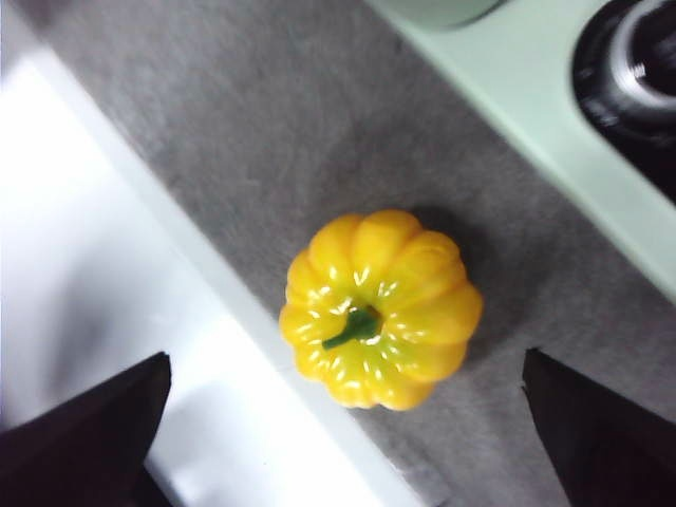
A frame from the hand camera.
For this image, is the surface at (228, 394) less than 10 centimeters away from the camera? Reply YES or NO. NO.
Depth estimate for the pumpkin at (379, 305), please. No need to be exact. 18 centimeters.
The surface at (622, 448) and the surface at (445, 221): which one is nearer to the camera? The surface at (622, 448).
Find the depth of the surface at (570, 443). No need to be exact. 10 centimeters.
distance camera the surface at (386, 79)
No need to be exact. 23 centimeters.
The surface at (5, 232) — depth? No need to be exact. 32 centimeters.
